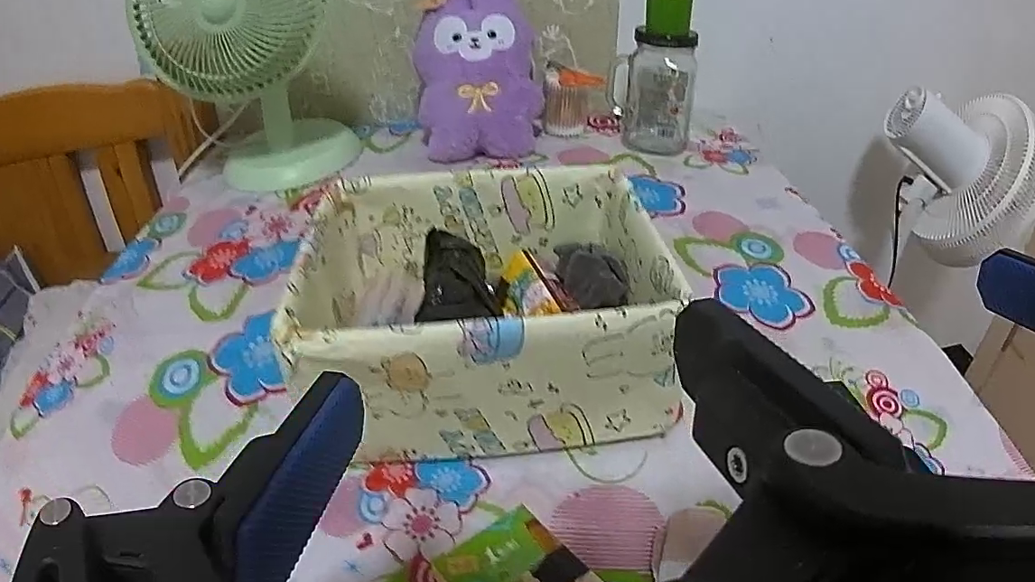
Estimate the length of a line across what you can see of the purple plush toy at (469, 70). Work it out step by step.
True size ≈ 13.2 cm
Edges: (418, 75), (534, 66)
Apparent size = √((534 − 418)² + (75 − 66)²) = 116 px
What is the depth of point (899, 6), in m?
0.733
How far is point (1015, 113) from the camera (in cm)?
62.4
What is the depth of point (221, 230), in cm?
45.8
